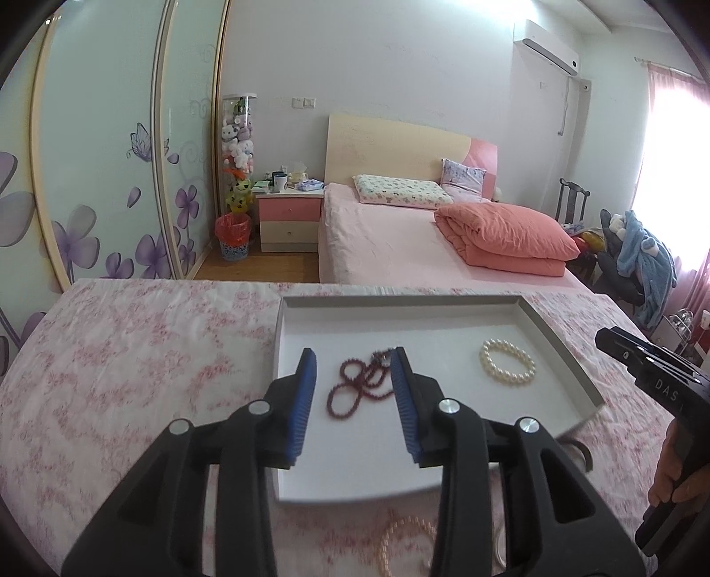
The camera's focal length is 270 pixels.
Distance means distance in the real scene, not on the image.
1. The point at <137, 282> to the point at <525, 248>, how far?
Roughly 1362 millimeters
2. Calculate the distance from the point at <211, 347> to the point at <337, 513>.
Roughly 204 millimeters
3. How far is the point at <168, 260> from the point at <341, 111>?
Roughly 1591 millimeters
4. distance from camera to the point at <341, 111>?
Roughly 1752 millimeters
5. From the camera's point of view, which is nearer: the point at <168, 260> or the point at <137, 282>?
The point at <137, 282>
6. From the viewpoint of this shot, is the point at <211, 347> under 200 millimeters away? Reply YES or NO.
NO
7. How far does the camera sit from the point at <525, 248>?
Roughly 1071 millimeters
